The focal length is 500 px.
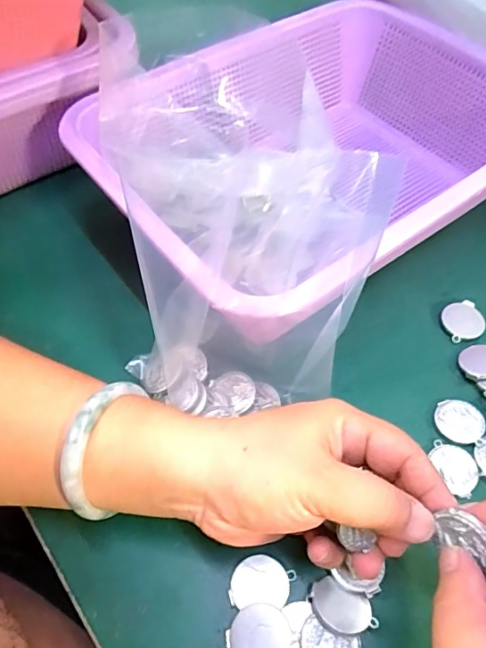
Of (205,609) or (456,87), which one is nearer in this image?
(205,609)

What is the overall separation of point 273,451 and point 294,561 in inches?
3.35

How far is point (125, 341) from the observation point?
345 mm

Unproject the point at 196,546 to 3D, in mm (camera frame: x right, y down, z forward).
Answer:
(-25, 120, 259)

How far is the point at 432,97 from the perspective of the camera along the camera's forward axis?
43.5 cm

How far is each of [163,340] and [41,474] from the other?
108mm

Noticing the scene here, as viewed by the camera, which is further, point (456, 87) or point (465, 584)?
point (456, 87)

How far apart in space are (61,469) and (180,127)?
26.2 cm

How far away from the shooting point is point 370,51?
1.519ft

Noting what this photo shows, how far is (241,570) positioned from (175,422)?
0.090m

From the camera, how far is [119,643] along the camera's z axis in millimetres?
233

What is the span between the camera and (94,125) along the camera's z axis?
1.155ft

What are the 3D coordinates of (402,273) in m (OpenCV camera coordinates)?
(0.118, -0.036, 0.371)

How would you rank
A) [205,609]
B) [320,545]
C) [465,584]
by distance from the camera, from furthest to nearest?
1. [205,609]
2. [320,545]
3. [465,584]

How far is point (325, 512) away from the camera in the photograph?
0.651 feet

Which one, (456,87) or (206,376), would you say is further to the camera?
(456,87)

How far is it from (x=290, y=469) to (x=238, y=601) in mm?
94

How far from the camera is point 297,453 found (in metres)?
0.205

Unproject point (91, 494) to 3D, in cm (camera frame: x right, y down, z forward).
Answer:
(-7.2, 8.2, 23.5)

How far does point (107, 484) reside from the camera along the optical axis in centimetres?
23.0

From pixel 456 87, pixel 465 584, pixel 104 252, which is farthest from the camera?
pixel 456 87

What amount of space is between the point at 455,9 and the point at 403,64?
0.053 metres

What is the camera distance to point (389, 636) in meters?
0.234
